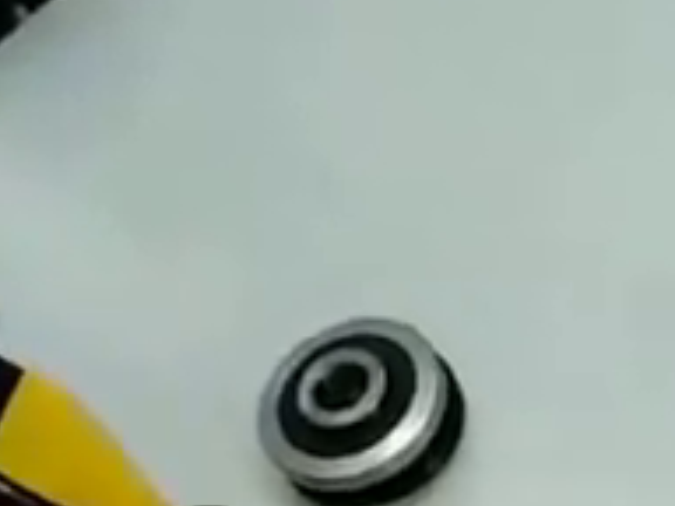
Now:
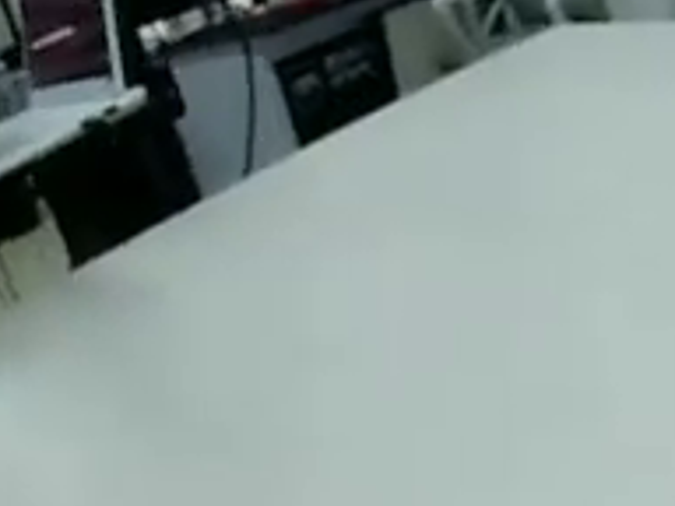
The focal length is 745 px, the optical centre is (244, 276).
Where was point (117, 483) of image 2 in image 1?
[90, 159]
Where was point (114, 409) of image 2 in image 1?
[82, 103]
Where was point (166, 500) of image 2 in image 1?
[138, 157]
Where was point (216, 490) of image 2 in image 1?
[185, 134]
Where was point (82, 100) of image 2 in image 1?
out of view
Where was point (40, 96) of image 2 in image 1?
out of view
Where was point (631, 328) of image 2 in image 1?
out of view
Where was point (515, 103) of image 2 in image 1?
out of view
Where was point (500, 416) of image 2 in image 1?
[464, 11]
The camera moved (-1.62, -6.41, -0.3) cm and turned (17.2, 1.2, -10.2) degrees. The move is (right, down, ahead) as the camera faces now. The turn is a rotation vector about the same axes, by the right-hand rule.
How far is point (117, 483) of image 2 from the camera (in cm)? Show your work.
Match in image 1: (90, 159)
Lens distortion: too large to triangulate
Estimated depth ≈ 34.3 cm
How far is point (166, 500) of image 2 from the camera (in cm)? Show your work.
Match in image 1: (138, 157)
Lens distortion: too large to triangulate
Estimated depth ≈ 32.0 cm
